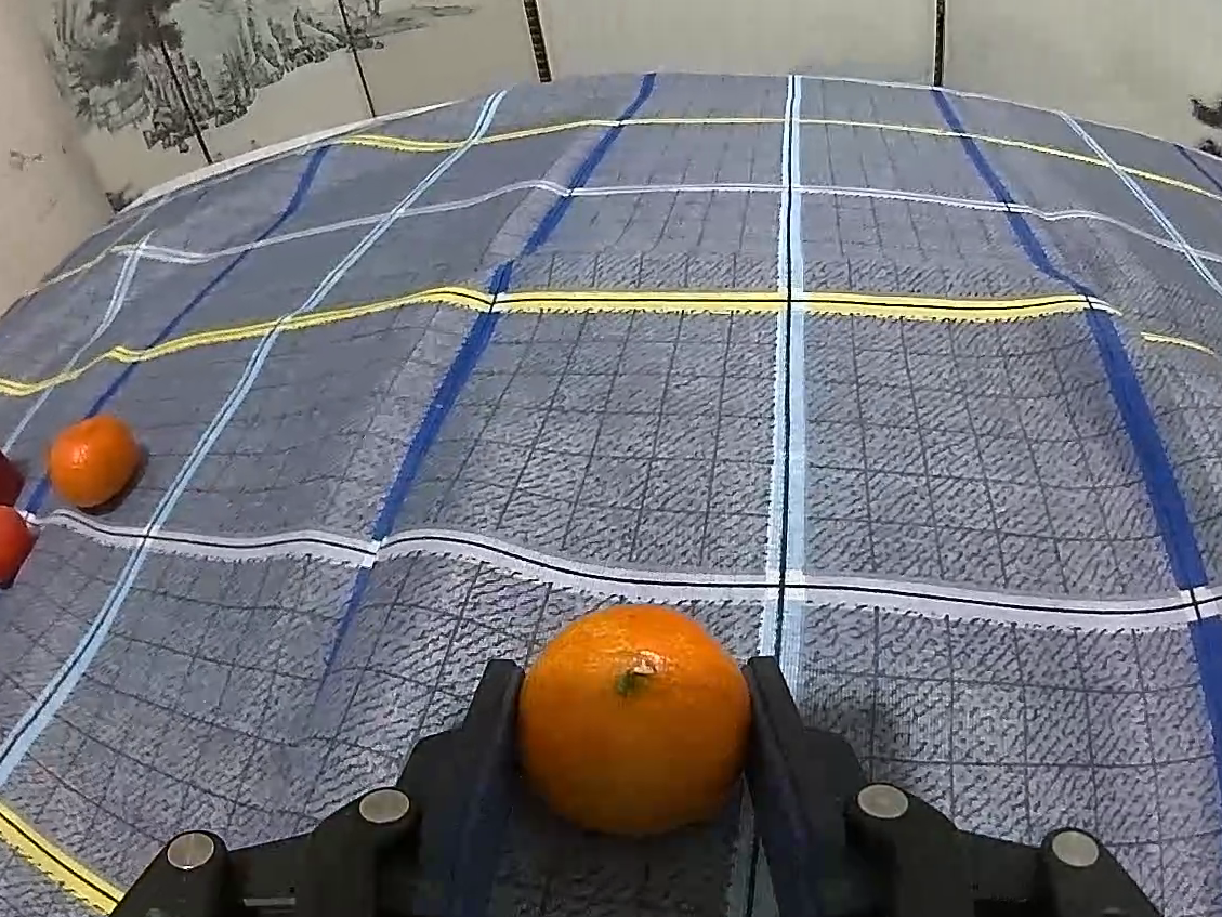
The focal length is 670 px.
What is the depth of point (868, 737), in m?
0.115
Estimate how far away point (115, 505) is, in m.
0.196
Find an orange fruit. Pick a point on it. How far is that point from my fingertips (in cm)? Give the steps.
Where the fingertips would meet: pixel (635, 691), depth ≈ 12.9 cm
Orange fruit: pixel (631, 728), depth ≈ 9.5 cm
Forward = object depth − fingertip depth = 9.5 − 12.9 = -3.4 cm
Right of the fingertips ≈ -0.1 cm
Down from the fingertips ≈ -0.4 cm
Straight-line distance = √(forward² + right² + down²) = √((-3.4)² + (-0.1)² + (-0.4)²) = 3.4 cm
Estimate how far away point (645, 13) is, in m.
0.636
